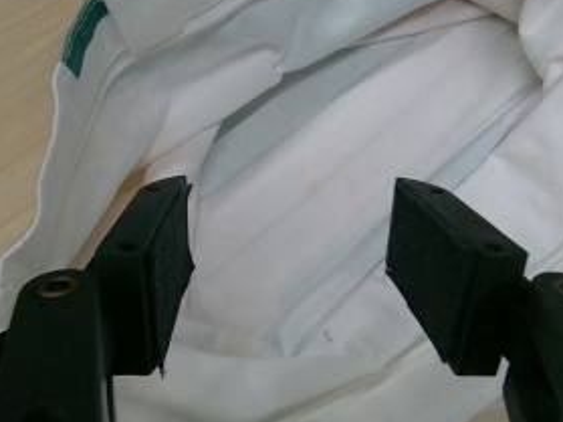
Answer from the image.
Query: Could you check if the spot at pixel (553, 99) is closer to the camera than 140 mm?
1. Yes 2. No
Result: 2
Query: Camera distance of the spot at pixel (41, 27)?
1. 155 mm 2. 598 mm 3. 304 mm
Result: 3
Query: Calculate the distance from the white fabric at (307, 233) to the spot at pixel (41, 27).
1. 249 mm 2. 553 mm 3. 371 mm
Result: 1
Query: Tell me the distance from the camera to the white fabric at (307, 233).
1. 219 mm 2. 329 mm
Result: 1
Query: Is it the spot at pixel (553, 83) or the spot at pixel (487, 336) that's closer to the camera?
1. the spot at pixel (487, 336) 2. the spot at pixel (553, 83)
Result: 1
